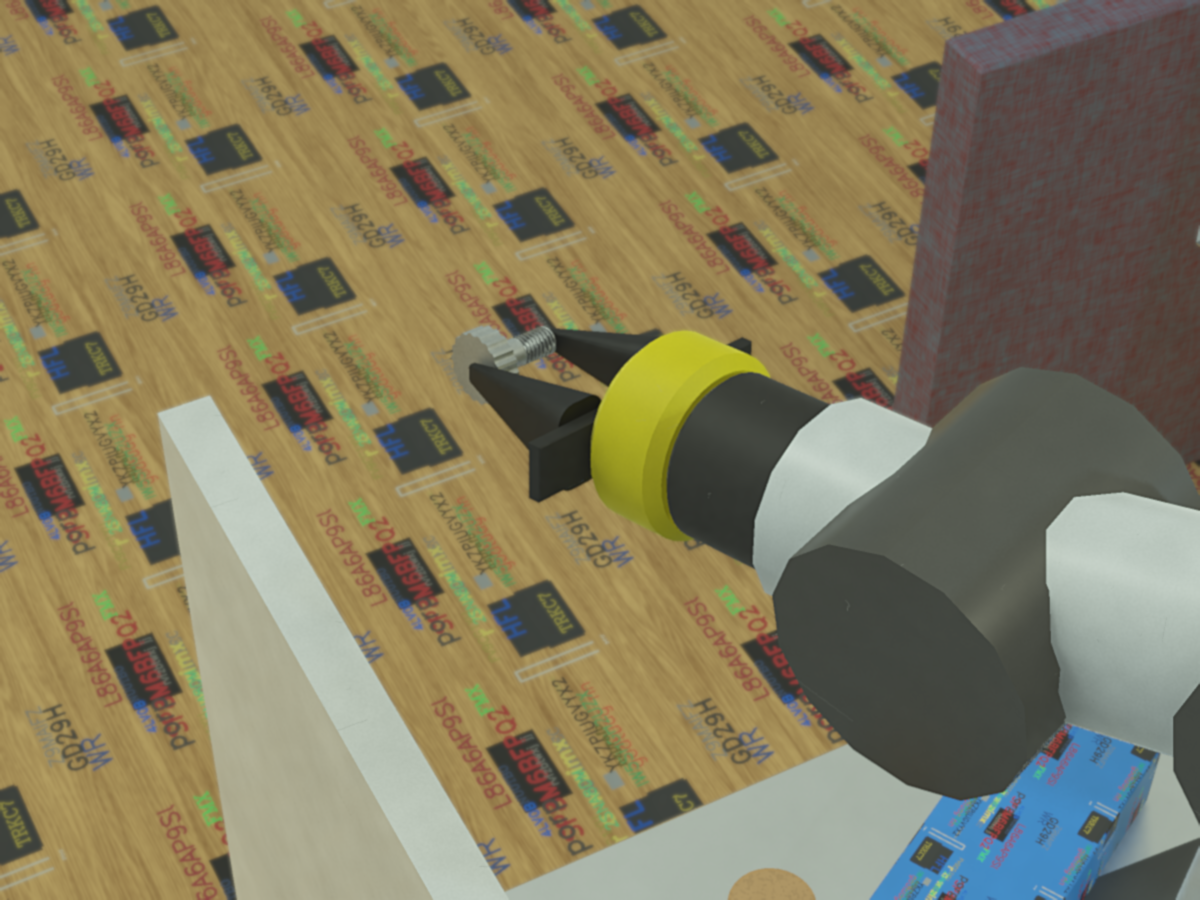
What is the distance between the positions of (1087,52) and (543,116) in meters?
1.092

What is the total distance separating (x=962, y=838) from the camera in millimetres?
1128

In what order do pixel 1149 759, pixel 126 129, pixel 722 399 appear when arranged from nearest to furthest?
pixel 722 399 < pixel 1149 759 < pixel 126 129

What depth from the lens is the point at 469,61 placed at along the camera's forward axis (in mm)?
3147

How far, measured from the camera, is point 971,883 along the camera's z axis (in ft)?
3.644

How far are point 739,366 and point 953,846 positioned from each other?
374 millimetres

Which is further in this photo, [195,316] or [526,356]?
[195,316]

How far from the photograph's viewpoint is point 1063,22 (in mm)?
2098

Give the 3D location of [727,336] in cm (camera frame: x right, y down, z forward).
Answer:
(14.8, -13.2, 278.1)

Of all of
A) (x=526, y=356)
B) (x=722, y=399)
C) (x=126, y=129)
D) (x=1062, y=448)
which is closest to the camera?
(x=1062, y=448)

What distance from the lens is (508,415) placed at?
34.60 inches

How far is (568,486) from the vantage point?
85.0cm

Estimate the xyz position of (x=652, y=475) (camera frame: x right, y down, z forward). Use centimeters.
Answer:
(1.8, 0.9, 83.0)

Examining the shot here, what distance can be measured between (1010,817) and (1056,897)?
4.8cm

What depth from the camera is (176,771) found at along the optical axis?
7.650ft

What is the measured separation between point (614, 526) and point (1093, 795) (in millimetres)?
1440

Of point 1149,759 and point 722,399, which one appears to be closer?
point 722,399

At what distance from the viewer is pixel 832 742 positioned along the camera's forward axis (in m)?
2.368

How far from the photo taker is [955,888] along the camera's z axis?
110.9cm

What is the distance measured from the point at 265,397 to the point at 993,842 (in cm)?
168.6

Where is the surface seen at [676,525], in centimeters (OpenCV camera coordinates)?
(2.7, 2.6, 84.2)

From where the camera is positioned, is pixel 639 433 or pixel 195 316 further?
pixel 195 316

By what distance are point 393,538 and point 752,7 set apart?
106.6 cm
